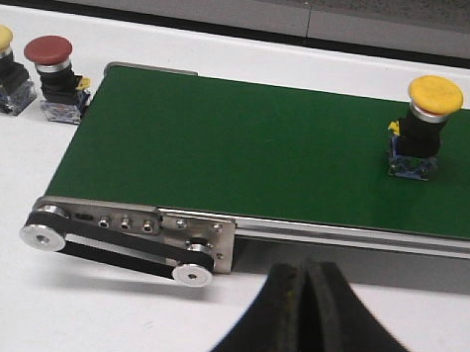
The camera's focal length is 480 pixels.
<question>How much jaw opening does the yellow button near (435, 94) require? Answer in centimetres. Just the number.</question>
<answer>3.7</answer>
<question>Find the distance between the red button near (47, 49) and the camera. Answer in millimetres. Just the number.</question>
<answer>414</answer>
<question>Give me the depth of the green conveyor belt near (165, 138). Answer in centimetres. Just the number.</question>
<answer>37.1</answer>
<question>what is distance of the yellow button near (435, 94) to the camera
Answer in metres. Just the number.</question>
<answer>0.333</answer>
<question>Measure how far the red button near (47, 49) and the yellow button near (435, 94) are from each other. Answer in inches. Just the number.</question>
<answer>12.7</answer>
